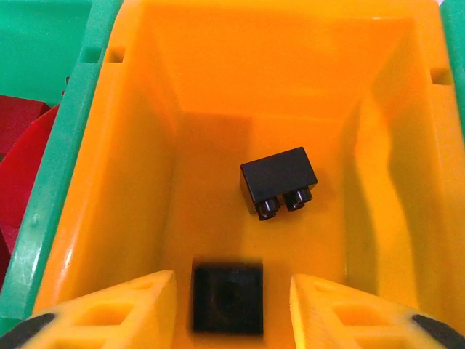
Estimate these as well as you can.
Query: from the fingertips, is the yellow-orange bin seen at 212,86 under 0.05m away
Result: no
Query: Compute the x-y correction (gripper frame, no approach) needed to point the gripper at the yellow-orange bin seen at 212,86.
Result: left by 0.012m, up by 0.052m
